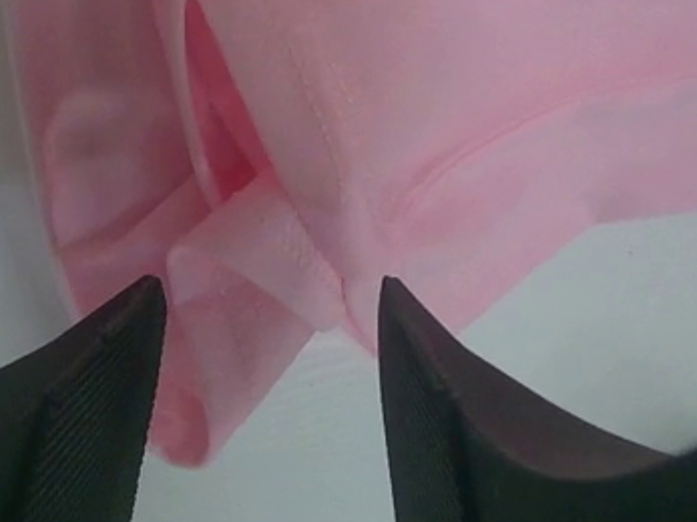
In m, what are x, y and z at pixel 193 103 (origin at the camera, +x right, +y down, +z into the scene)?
(-0.034, -0.034, 0.168)

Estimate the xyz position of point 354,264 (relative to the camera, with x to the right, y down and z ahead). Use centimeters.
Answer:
(0.1, 0.1, 19.0)

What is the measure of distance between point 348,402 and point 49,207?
0.128 m

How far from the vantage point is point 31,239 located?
167mm

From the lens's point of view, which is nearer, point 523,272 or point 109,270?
point 109,270

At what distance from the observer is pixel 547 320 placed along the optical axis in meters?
0.306

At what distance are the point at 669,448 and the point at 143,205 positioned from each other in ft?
1.190

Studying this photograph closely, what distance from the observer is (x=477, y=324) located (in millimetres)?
280

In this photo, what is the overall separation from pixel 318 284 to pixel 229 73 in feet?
0.172

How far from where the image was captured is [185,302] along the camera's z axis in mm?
175

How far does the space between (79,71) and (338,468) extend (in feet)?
0.554

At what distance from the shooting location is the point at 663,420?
1.378 feet

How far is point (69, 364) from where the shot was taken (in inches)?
3.86

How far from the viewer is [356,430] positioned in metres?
0.269

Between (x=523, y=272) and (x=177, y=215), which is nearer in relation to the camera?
(x=177, y=215)

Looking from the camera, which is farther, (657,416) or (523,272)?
(657,416)

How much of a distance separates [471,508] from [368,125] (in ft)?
0.403

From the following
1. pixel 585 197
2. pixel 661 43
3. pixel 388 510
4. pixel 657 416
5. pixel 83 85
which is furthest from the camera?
pixel 657 416

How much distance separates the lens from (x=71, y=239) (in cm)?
17.0

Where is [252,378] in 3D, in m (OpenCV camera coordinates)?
(-0.023, 0.028, 0.191)

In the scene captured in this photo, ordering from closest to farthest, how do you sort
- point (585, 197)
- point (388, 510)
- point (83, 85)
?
point (83, 85)
point (585, 197)
point (388, 510)

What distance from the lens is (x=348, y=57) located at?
17.2 cm

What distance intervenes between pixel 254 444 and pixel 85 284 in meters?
0.090
